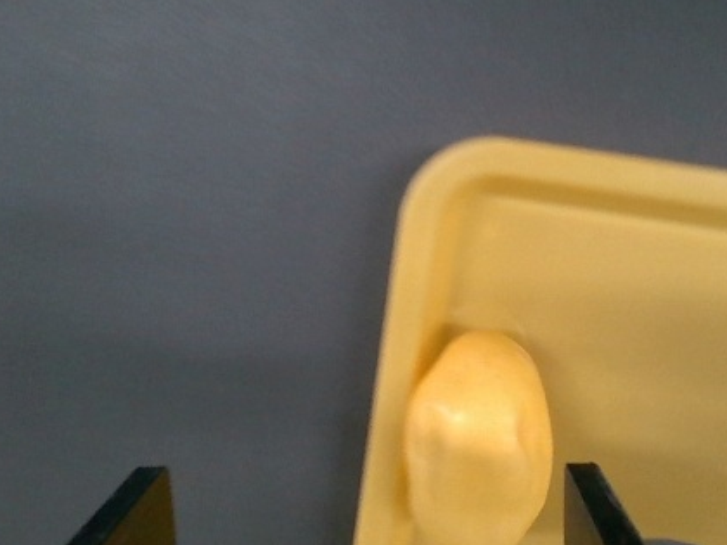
From this vantage point, how far off is the surface at (376, 443)? (in inches) Just the number.
Answer: 12
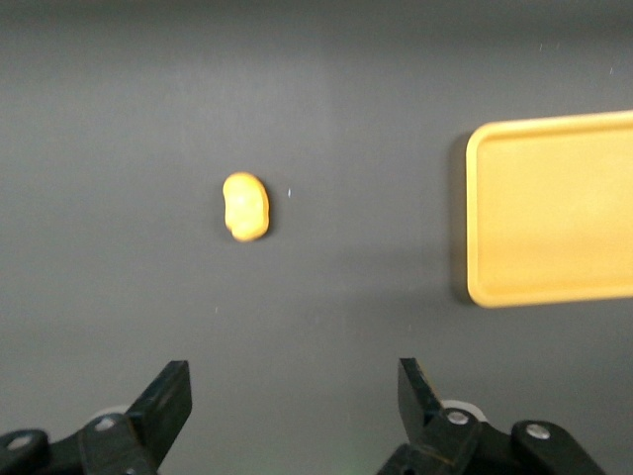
From this vantage point, how far off is the surface at (575, 76)? (in inches) Just the number.
Answer: 21
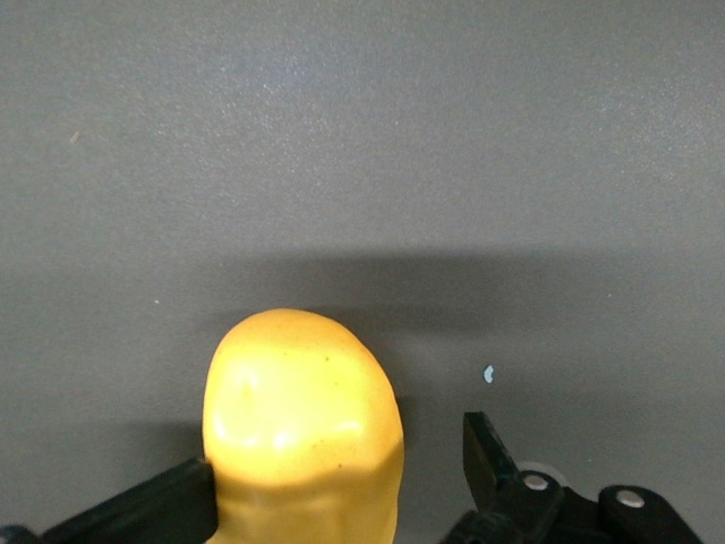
From this vantage point, how far off is the surface at (307, 330)? (in inches) Just the number.
Answer: 5
